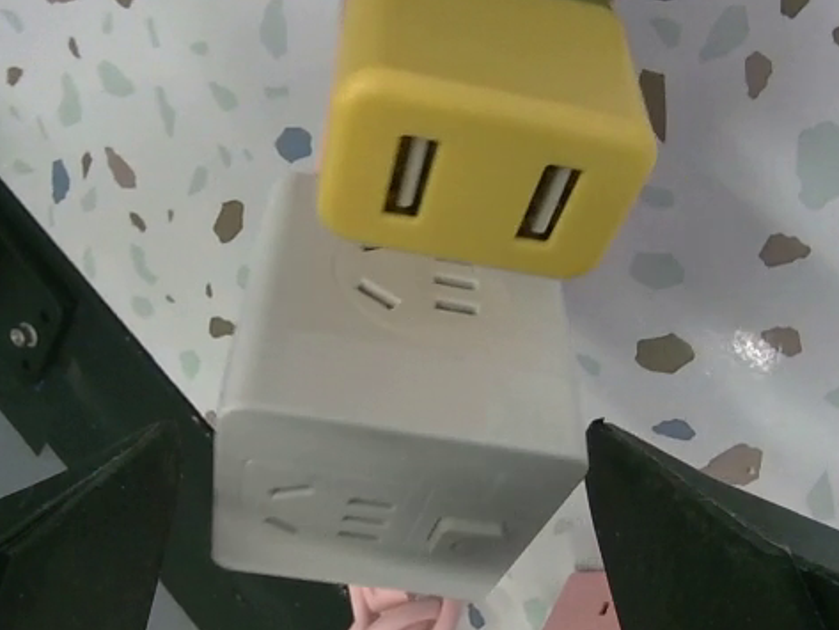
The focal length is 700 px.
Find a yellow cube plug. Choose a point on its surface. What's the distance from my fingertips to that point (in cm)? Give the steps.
Where the fingertips would meet: pixel (380, 441), depth ≈ 14.9 cm
Yellow cube plug: pixel (490, 98), depth ≈ 7.9 cm
Ahead = object depth - fingertip depth = 7.9 - 14.9 = -7.0 cm
Right of the fingertips ≈ 1.3 cm
Down from the fingertips ≈ -4.7 cm
Straight-line distance = √(ahead² + right² + down²) = √((-7.0)² + 1.3² + (-4.7)²) = 8.5 cm
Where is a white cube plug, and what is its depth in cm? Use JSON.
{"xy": [399, 398], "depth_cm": 10.5}
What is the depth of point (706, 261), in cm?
18.8
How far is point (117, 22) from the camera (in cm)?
26.7
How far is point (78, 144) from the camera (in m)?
0.302
